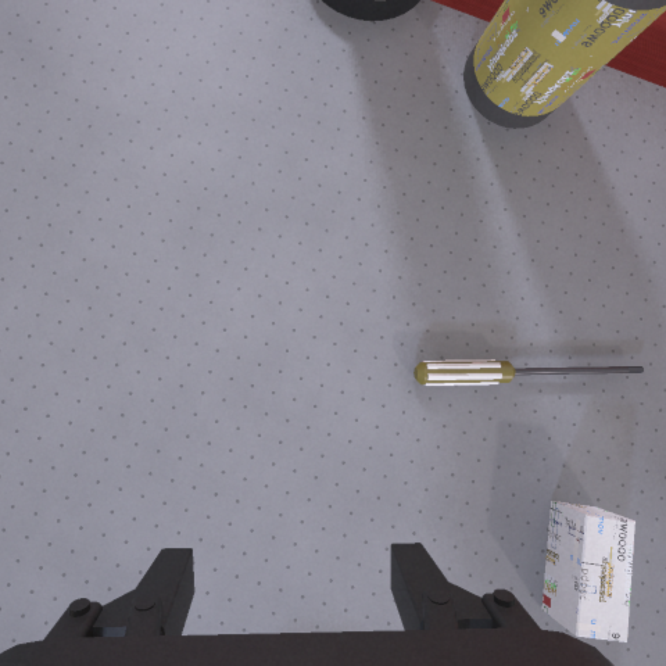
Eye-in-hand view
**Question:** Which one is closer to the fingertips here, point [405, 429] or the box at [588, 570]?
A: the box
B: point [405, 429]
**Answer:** B

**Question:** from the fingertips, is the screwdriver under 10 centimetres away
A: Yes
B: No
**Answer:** B

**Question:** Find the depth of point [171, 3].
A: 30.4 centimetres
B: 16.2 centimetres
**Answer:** A

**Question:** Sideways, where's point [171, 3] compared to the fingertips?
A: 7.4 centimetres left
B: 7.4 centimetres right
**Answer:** A

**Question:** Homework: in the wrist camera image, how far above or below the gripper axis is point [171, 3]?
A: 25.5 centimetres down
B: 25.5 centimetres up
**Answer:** B

